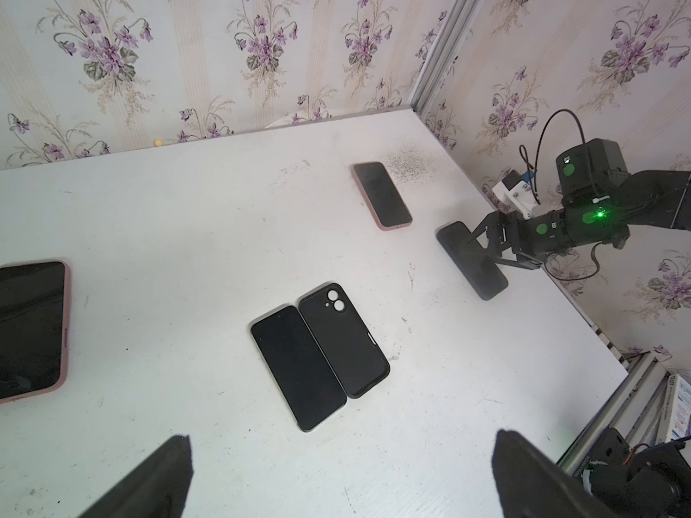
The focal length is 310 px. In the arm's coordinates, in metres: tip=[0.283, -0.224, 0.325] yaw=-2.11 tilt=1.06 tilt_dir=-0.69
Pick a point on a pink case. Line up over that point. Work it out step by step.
Pink case: pixel (66, 305)
Going straight down, the gripper lands at: (273, 476)
Error right in the picture ~ -0.263 m
Error up in the picture ~ 0.161 m
Picture right, in the arm's axes = (cos(yaw), sin(yaw)) = (cos(-2.11), sin(-2.11)) = (-0.513, -0.858)
Picture up, in the arm's axes = (-sin(yaw), cos(yaw)) = (0.858, -0.513)
Move = error right * picture right + error up * picture up = -0.263 * (-0.513, -0.858) + 0.161 * (0.858, -0.513) = (0.273, 0.143) m
New position = tip + move = (0.283, -0.224) + (0.273, 0.143) = (0.556, -0.081) m
Length of the move = sqrt(0.273**2 + 0.143**2) = 0.308 m
Lined up before moving (within 0.02 m)? 0.308 >= 0.02, so no
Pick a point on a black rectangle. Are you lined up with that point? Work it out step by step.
Black rectangle: pixel (312, 391)
Going straight down, the gripper lands at: (273, 476)
Error right in the picture ~ 0.038 m
Error up in the picture ~ 0.087 m
Picture right, in the arm's axes = (cos(yaw), sin(yaw)) = (cos(-2.11), sin(-2.11)) = (-0.513, -0.858)
Picture up, in the arm's axes = (-sin(yaw), cos(yaw)) = (0.858, -0.513)
Move = error right * picture right + error up * picture up = 0.038 * (-0.513, -0.858) + 0.087 * (0.858, -0.513) = (0.055, -0.077) m
New position = tip + move = (0.283, -0.224) + (0.055, -0.077) = (0.338, -0.301) m
Length of the move = sqrt(0.055**2 + (-0.077)**2) = 0.095 m
Lined up (within 0.02 m)? 0.095 >= 0.02, so no
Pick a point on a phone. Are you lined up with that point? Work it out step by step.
Phone: pixel (23, 336)
Going straight down, the gripper lands at: (273, 476)
Error right in the picture ~ -0.287 m
Error up in the picture ~ 0.121 m
Picture right, in the arm's axes = (cos(yaw), sin(yaw)) = (cos(-2.11), sin(-2.11)) = (-0.513, -0.858)
Picture up, in the arm's axes = (-sin(yaw), cos(yaw)) = (0.858, -0.513)
Move = error right * picture right + error up * picture up = -0.287 * (-0.513, -0.858) + 0.121 * (0.858, -0.513) = (0.251, 0.184) m
New position = tip + move = (0.283, -0.224) + (0.251, 0.184) = (0.534, -0.040) m
Length of the move = sqrt(0.251**2 + 0.184**2) = 0.311 m
Lined up (within 0.02 m)? 0.311 >= 0.02, so no
